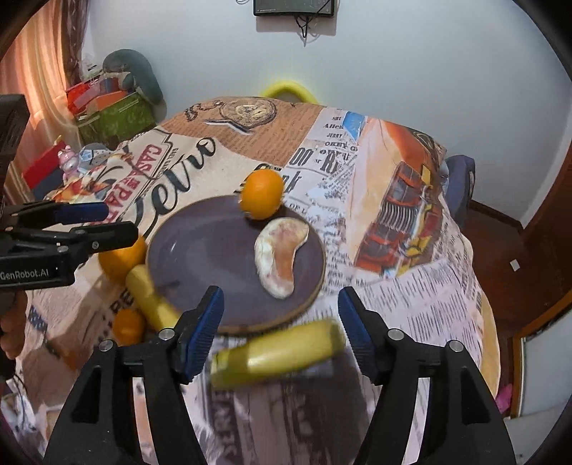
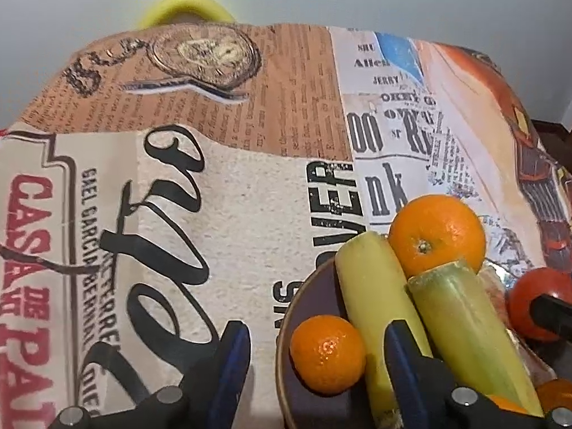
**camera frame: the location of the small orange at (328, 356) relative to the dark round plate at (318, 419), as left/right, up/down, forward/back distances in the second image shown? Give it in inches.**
0.2 inches to the right, then 1.2 inches up, then 0.2 inches forward.

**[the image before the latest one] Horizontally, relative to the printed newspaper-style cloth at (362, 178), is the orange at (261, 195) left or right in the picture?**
Left.

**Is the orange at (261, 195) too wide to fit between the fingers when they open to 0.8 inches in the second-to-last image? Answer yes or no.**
Yes.

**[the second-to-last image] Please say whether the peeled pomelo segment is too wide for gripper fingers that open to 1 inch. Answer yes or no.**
Yes.

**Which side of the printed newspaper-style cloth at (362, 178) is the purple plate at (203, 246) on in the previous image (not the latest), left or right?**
Left.

